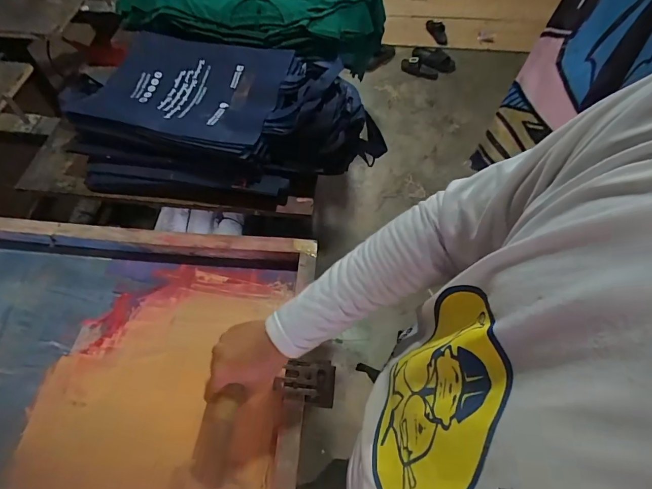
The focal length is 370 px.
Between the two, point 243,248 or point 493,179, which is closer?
point 493,179

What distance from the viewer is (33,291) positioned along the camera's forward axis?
64.0cm

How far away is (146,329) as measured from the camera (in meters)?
0.610

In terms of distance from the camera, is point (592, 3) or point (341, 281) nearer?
point (341, 281)

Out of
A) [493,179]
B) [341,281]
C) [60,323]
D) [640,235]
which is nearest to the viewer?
[640,235]

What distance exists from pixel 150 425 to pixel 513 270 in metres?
0.531

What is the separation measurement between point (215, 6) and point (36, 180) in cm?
58.6

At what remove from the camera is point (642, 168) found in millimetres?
213

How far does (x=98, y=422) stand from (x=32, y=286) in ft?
0.917

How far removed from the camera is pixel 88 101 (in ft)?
2.574

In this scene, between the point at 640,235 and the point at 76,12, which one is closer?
the point at 640,235

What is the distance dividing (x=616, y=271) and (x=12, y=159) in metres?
1.115

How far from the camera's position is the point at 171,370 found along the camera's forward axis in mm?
583

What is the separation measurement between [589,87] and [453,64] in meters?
1.483

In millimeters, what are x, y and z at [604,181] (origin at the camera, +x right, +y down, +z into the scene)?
(170, -39, 228)

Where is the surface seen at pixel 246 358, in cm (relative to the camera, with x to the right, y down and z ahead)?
(-9.8, 14.0, 45.9)

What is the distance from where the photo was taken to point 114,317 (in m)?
0.628

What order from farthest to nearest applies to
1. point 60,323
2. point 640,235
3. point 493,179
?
point 60,323
point 493,179
point 640,235

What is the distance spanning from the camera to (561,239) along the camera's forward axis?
23.1 centimetres

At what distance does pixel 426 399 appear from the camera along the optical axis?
334 mm

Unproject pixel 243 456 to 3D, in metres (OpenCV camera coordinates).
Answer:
(-0.113, 0.289, 0.507)

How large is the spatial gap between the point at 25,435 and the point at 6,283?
0.270 metres

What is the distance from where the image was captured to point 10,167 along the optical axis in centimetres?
86.0
